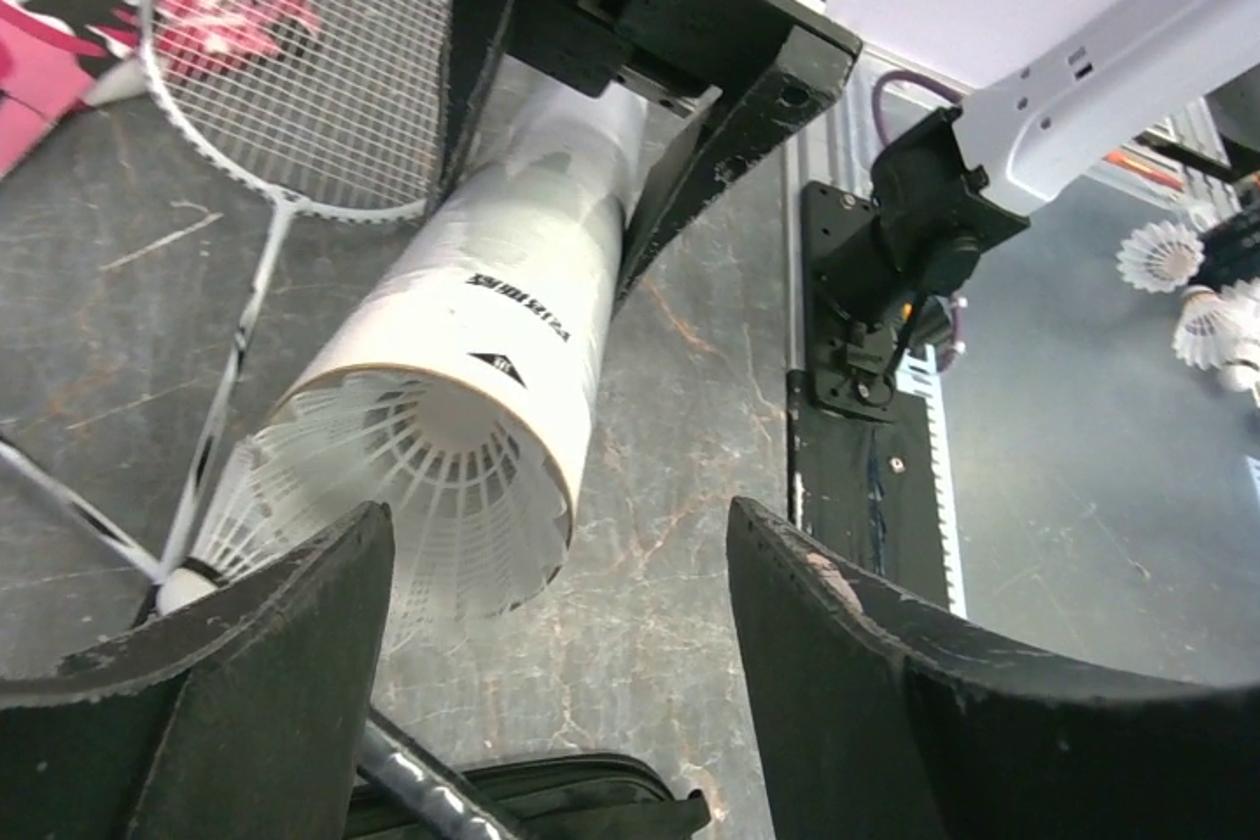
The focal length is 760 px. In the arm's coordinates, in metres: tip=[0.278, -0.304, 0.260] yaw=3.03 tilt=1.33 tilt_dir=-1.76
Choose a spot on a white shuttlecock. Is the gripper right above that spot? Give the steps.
White shuttlecock: pixel (469, 482)
Going straight down, the gripper lands at: (556, 516)
Error right in the image ≈ -0.011 m
Error up in the image ≈ 0.021 m
Image right, in the arm's axes = (cos(yaw), sin(yaw)) = (cos(3.03), sin(3.03)) = (-0.994, 0.111)
Image up, in the arm's axes = (-sin(yaw), cos(yaw)) = (-0.111, -0.994)
Move = error right × image right + error up × image up = -0.011 × (-0.994, 0.111) + 0.021 × (-0.111, -0.994) = (0.009, -0.022) m
New position = tip + move = (0.278, -0.304) + (0.009, -0.022) = (0.287, -0.326) m
Distance to move = √(0.009² + (-0.022)²) = 0.024 m
Lined up (within 0.02 m)? 0.024 ≥ 0.02, so no
